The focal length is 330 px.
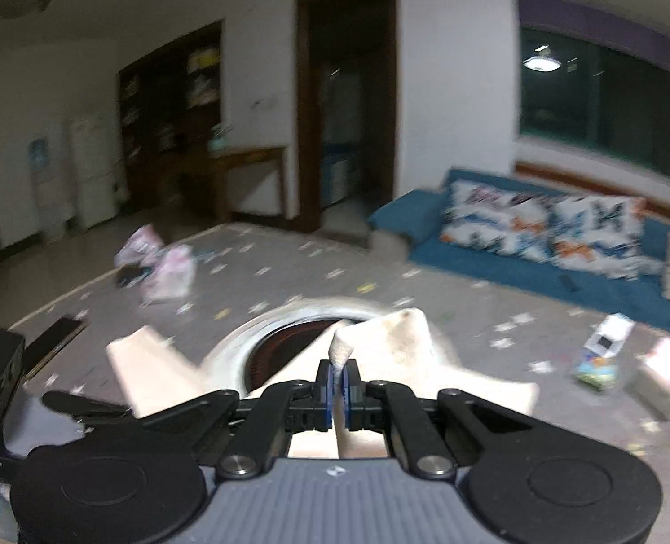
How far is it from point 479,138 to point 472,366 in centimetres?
189.5

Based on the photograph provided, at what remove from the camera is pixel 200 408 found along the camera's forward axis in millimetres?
77

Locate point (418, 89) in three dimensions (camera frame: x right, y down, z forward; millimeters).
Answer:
(543, -1194, 1908)

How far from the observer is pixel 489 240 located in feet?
5.276

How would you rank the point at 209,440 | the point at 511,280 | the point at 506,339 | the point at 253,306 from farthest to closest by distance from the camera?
the point at 511,280
the point at 253,306
the point at 506,339
the point at 209,440

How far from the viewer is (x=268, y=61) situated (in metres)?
2.329

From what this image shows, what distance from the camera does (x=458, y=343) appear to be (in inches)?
17.23

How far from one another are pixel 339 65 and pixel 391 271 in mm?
3778

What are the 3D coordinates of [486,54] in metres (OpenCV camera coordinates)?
(0.935, -1.367, 1.597)

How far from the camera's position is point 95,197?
3289 millimetres

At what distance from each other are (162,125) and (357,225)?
8.438ft

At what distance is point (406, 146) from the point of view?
6.904 feet

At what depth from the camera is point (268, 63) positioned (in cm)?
233.1

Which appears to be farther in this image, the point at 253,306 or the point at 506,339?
the point at 253,306

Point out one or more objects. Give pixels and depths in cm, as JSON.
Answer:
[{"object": "blue sofa", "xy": [493, 263], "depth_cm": 146.6}]

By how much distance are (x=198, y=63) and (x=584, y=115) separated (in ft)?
11.651

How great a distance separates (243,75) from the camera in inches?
97.48

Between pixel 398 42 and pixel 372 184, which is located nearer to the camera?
pixel 398 42
